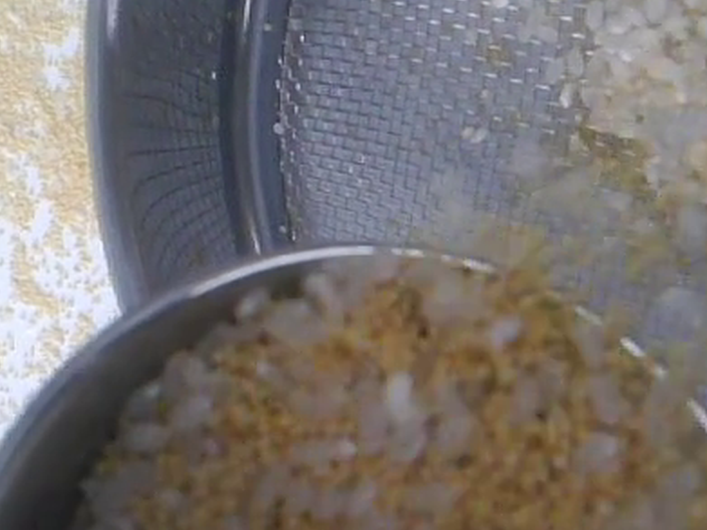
1. Checking: how far is the spot at pixel (120, 192) from my camera right now? A rough figure will do. Use a full sentence.
The scene depth at the spot at pixel (120, 192) is 17 centimetres.
2. How far away from the viewer does the spot at pixel (42, 141) sit? A rough figure will do. Use a full sentence.
The camera sees the spot at pixel (42, 141) at a depth of 26 centimetres.
3. Work out how far the spot at pixel (44, 53) is from the camera's viewpoint. A rough figure will do. Use a full sentence.
From where the picture was taken, the spot at pixel (44, 53) is about 25 centimetres away.
4. Range to the spot at pixel (214, 243)? A rough figure will do. Use a full sentence.
The depth of the spot at pixel (214, 243) is 19 centimetres.
5. Is the spot at pixel (492, 237) in excess of 30 centimetres from the lens?
No.
6. From this vantage point, how far off is the spot at pixel (176, 176)? A rough figure will do. Use a full sentence.
Relative to the camera, the spot at pixel (176, 176) sits at a depth of 19 centimetres.
